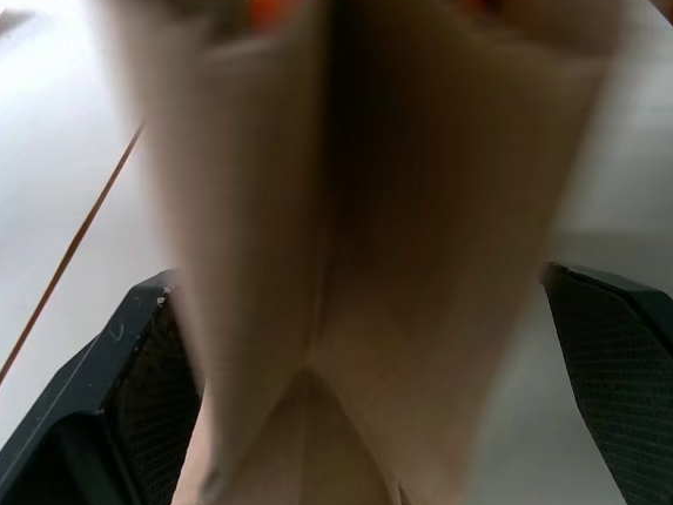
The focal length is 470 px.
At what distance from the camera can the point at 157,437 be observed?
6.7 centimetres

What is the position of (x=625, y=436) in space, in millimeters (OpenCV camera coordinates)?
(45, 29, 72)

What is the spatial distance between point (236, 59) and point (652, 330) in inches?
2.81

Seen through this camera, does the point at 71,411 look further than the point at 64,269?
No

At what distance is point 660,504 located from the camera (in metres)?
0.063

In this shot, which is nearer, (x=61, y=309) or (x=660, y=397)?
(x=660, y=397)

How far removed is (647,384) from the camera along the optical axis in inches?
2.66

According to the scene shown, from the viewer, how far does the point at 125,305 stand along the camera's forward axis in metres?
0.075

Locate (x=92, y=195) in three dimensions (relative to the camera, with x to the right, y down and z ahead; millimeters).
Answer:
(-125, -29, 236)

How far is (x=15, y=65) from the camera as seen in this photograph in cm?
33.1

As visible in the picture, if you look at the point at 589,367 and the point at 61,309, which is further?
the point at 61,309

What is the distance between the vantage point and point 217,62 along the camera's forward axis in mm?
66

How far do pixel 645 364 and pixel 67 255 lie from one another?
0.729 feet

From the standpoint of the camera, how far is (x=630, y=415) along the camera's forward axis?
0.233ft

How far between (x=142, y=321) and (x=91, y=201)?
195mm

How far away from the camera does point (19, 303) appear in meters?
0.195

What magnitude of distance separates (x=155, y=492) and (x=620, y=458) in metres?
0.070

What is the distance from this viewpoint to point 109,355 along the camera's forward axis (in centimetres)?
6.4

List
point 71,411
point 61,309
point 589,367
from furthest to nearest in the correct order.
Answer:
point 61,309
point 589,367
point 71,411

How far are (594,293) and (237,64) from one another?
6.8 cm

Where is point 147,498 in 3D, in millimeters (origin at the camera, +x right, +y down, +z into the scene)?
(-26, 34, 63)

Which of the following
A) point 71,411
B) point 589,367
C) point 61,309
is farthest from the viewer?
point 61,309

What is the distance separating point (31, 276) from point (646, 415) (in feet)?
0.745
